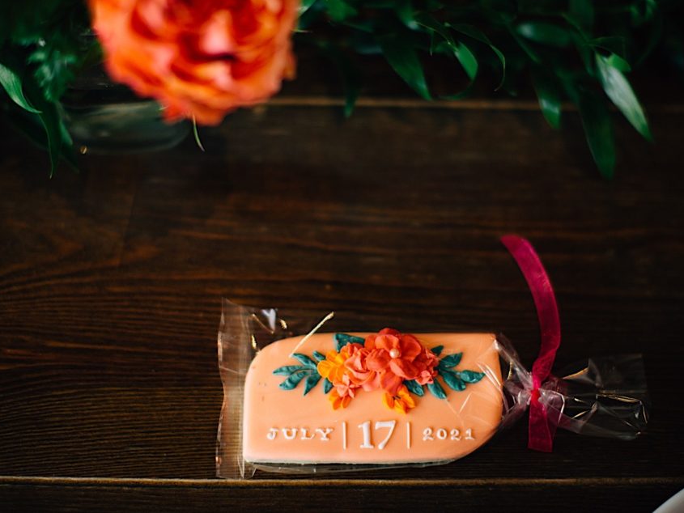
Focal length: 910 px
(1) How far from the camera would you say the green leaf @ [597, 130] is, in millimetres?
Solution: Approximately 359 mm.
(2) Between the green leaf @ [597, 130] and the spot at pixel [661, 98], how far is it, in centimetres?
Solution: Looks like 5.3 cm.
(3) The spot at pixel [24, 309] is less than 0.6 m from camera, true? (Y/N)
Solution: Y
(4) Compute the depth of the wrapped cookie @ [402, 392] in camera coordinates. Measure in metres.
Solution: Roughly 0.307 m from the viewpoint.
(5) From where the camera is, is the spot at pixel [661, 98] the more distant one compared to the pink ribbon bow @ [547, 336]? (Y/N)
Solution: Y
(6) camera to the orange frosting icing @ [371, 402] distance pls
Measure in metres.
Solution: The depth is 0.308 m.
